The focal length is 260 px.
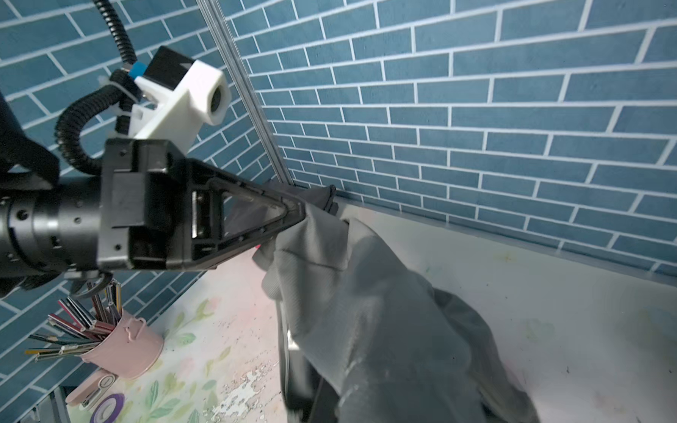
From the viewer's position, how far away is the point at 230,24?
2.126ft

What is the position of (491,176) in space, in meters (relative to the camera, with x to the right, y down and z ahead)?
(0.298, -0.063, 0.498)

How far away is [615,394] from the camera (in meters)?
0.322

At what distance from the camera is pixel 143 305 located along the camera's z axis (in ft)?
2.142

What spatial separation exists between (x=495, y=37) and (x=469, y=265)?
0.366 meters

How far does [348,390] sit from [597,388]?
0.453 meters

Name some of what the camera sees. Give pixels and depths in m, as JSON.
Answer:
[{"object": "purple tape roll", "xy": [107, 411], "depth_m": 0.483}]

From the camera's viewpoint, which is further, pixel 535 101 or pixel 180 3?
pixel 180 3

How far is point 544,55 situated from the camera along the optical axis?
352mm

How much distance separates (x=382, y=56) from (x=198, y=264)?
0.474 meters

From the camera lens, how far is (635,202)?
393 millimetres

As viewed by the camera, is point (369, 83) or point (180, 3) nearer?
point (369, 83)

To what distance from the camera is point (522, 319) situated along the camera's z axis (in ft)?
1.360

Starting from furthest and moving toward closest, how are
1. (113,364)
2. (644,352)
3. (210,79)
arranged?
1. (113,364)
2. (644,352)
3. (210,79)

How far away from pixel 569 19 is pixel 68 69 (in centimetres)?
79.9

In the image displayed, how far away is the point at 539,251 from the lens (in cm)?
49.5

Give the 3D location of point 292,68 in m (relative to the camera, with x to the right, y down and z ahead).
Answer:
(-0.108, -0.318, 0.620)

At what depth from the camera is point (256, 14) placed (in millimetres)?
587
